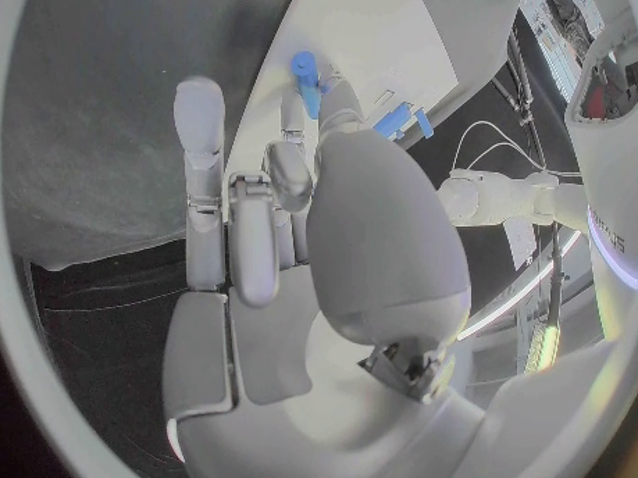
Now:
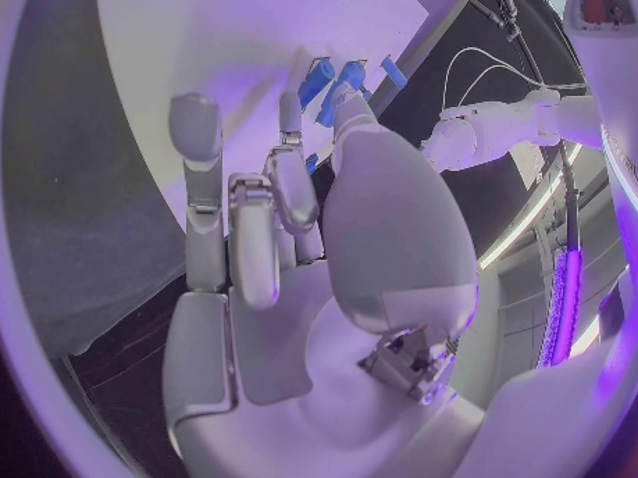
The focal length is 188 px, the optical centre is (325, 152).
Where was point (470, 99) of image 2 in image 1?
[478, 167]
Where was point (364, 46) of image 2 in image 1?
[412, 92]
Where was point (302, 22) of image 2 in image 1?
[389, 59]
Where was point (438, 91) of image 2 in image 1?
[451, 153]
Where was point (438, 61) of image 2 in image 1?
[455, 126]
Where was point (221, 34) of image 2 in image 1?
[352, 42]
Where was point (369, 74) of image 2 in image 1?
[405, 116]
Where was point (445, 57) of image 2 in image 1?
[462, 124]
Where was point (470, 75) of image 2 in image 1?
[481, 146]
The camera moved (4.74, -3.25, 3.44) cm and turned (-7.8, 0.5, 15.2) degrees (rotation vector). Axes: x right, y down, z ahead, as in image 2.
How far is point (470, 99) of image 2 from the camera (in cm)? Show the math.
Match in image 1: (478, 167)
Lens distortion: too large to triangulate
Estimated depth ≈ 59.8 cm
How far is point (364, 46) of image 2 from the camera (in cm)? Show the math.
Match in image 1: (412, 92)
Lens distortion: too large to triangulate
Estimated depth ≈ 18.6 cm
